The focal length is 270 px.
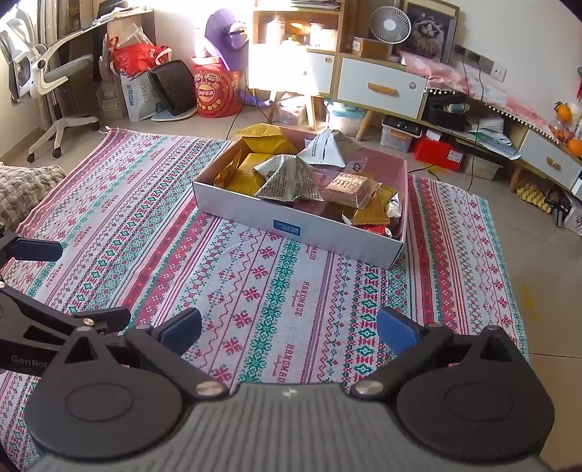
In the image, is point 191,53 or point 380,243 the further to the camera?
point 191,53

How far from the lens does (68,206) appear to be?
1.119ft

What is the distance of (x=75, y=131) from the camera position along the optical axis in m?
1.292

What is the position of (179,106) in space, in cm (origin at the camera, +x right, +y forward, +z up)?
(-60.3, 127.1, 77.8)

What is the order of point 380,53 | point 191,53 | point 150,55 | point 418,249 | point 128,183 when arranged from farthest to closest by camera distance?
point 191,53, point 150,55, point 380,53, point 128,183, point 418,249

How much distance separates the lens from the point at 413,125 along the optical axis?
1.050 meters

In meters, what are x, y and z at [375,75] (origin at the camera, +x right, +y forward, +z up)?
(0.359, 0.913, 0.708)

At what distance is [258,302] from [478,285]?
27.5cm

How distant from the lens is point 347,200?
0.290 metres

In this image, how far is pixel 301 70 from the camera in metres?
0.998

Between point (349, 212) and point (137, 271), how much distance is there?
25.2cm

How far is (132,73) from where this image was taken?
1.092 metres

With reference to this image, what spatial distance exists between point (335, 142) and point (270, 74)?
38.10 inches

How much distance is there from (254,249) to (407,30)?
3.882 feet

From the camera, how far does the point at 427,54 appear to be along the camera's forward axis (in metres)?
0.933

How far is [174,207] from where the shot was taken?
35.0 cm

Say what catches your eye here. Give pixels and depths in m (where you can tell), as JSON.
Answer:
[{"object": "patterned rug", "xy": [291, 291], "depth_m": 0.270}, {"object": "red bucket", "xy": [215, 94], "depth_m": 1.206}, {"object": "office chair", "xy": [47, 84]}, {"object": "pink wafer pack", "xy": [347, 187], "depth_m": 0.286}, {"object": "shallow white cardboard box", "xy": [247, 211], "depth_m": 0.308}, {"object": "grey cushion", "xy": [26, 185]}]

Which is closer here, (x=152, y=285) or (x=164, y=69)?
(x=152, y=285)
